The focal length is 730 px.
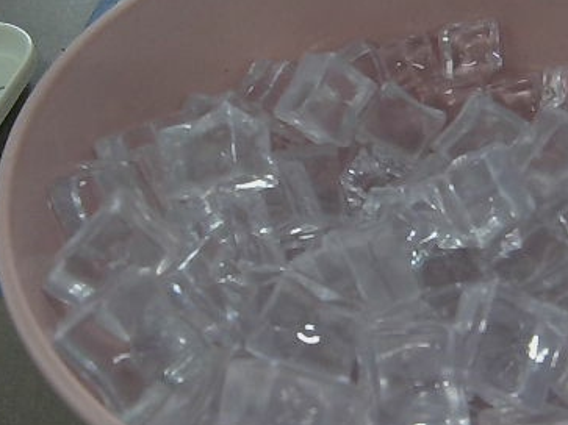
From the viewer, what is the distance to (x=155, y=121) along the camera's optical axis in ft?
0.760

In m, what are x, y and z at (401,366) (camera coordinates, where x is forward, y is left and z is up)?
(0.153, -0.025, -0.032)

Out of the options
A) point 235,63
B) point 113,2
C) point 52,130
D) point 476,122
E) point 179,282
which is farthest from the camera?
point 113,2

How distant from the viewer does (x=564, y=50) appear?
23.9 centimetres

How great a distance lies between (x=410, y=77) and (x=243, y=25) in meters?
0.060

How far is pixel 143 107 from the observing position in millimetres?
233

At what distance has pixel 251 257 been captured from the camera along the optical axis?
0.179 metres

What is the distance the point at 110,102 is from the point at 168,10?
0.116 feet

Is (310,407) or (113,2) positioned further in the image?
(113,2)

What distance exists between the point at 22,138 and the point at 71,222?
0.082ft

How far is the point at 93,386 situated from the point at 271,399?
0.126 feet

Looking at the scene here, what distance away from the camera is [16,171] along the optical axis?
0.181 metres

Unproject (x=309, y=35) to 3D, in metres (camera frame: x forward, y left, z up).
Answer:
(0.250, -0.009, 0.062)

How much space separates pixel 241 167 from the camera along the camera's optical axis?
199 millimetres

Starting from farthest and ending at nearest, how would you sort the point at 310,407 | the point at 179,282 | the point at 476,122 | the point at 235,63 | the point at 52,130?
the point at 235,63
the point at 476,122
the point at 52,130
the point at 179,282
the point at 310,407

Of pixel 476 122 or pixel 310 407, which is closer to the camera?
pixel 310 407

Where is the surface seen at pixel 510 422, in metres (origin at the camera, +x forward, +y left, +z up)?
(0.145, -0.045, -0.042)

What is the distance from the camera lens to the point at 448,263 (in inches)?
6.97

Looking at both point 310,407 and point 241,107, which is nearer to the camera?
point 310,407

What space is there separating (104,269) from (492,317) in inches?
3.63

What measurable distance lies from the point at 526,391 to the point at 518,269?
0.112 feet

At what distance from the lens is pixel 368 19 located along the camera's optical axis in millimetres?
251

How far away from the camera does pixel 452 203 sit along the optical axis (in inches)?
7.26
